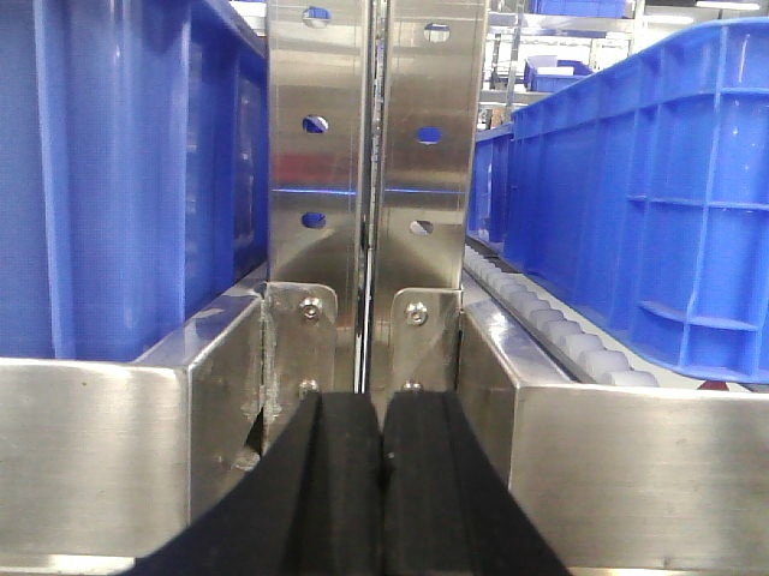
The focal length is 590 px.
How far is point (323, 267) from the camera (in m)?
0.293
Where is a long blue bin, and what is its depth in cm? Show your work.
Location: (639, 203)
Edge pixels: (636, 55), (636, 349)
Apparent span = 349 - 55 = 294 px
Real span ≈ 16.0 cm
Depth = focal length * real span / apparent span = 590 * 16.0 / 294 = 32.1 cm
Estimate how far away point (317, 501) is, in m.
0.082
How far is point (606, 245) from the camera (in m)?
0.357
